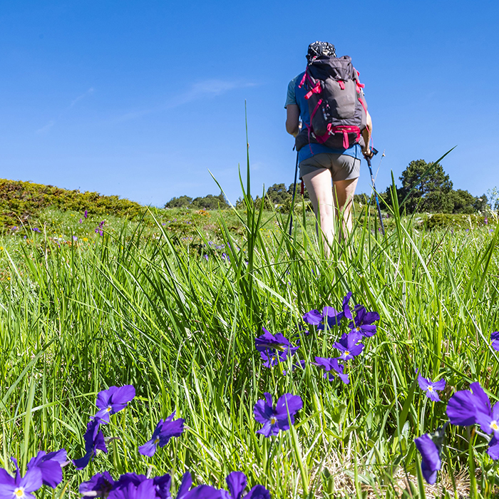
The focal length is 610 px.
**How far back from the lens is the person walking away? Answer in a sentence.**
Measured from the camera, the person walking away is 4.35 meters away.

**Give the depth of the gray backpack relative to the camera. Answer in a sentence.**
In this image, the depth of the gray backpack is roughly 4.30 meters.

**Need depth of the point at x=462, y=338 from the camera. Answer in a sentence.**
Seen from the camera, the point at x=462, y=338 lies at a depth of 1.80 meters.

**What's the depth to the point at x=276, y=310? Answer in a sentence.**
Measured from the camera, the point at x=276, y=310 is 1.93 meters away.

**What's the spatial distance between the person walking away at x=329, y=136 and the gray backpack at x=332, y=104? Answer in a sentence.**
The person walking away at x=329, y=136 and the gray backpack at x=332, y=104 sit about 0.22 meters from each other.

